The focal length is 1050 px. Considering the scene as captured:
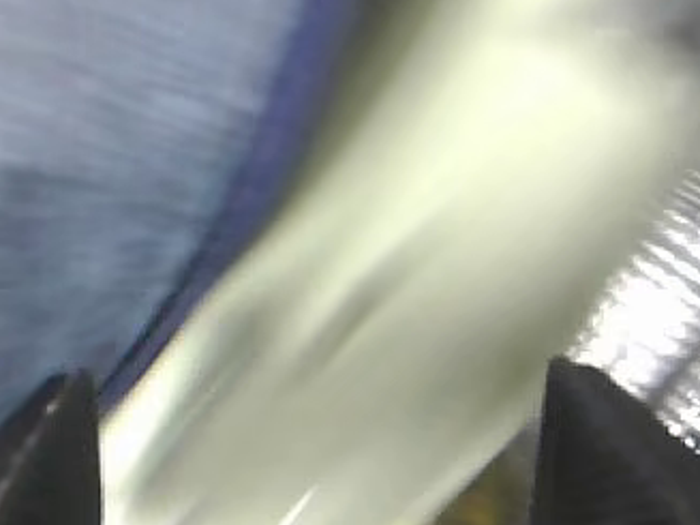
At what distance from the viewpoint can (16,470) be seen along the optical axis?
9.2cm

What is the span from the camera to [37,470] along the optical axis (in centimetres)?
9.5

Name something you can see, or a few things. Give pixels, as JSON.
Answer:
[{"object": "blurred lunch box", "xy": [493, 170]}]

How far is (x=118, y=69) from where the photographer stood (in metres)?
0.123

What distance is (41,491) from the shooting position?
0.096 metres

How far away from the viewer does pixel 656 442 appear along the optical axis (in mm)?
99

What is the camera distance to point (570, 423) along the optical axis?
107 mm

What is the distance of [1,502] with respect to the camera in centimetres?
8.8
